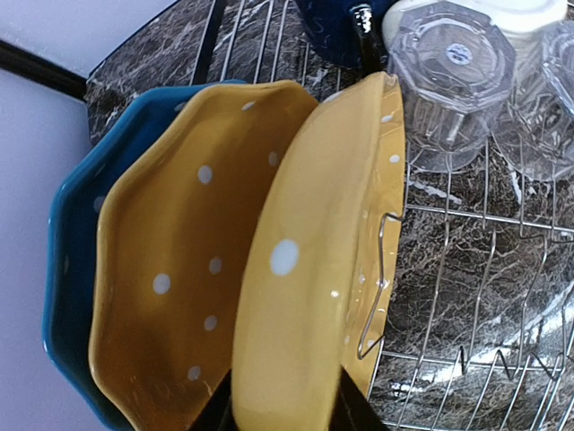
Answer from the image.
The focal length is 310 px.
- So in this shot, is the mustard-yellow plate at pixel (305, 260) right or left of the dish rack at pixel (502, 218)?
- Left
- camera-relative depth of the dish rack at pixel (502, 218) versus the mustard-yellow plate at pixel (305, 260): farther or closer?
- Farther
